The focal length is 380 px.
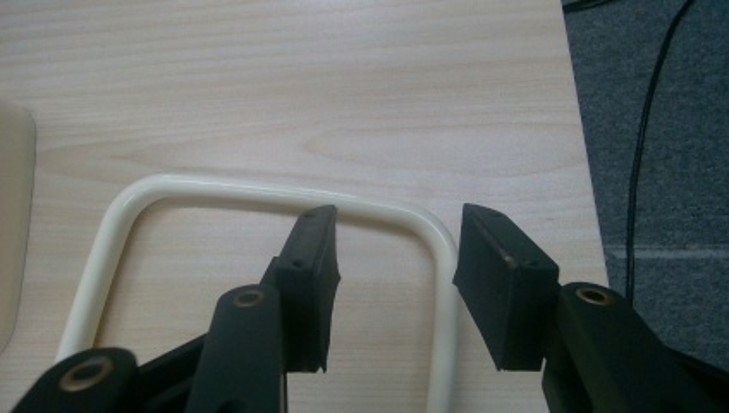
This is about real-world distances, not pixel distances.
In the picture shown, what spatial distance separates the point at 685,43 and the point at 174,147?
109.4 cm

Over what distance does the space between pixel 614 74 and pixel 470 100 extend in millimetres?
867

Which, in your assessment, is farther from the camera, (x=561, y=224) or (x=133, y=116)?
(x=133, y=116)

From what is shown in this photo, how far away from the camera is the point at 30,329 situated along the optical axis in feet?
0.57

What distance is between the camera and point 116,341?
0.17 meters

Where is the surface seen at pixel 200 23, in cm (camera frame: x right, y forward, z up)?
(-9.0, 20.4, 10.1)

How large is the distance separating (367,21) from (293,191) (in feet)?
0.32

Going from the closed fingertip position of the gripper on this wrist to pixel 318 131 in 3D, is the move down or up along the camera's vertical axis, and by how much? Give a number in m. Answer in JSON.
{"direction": "up", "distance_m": 0.043}

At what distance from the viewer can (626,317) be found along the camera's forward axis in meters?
0.06

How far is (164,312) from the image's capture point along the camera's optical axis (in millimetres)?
168

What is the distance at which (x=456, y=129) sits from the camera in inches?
6.86

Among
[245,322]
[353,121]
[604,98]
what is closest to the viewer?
[245,322]

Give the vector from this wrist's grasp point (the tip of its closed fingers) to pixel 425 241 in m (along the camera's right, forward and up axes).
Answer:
(0.018, 0.051, -0.009)

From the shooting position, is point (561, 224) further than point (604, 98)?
No

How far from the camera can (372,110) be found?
181 millimetres

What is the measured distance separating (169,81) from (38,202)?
9.0 cm

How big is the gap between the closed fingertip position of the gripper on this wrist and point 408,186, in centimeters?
6.1

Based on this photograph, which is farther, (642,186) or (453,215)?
(642,186)

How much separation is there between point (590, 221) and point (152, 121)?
0.705 feet

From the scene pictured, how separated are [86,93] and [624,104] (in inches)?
37.90

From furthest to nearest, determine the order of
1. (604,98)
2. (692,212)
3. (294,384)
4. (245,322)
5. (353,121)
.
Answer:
(604,98)
(692,212)
(353,121)
(294,384)
(245,322)

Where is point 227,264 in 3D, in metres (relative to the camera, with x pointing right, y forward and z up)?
(-0.062, 0.171, -0.026)

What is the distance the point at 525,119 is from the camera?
0.17 meters

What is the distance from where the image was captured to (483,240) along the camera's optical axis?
8.6 cm

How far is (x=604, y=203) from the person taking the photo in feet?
2.53

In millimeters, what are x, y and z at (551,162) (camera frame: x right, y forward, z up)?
(83, 166, 20)

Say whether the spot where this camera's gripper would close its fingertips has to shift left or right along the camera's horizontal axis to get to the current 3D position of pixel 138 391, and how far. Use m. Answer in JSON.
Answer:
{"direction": "left", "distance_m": 0.043}
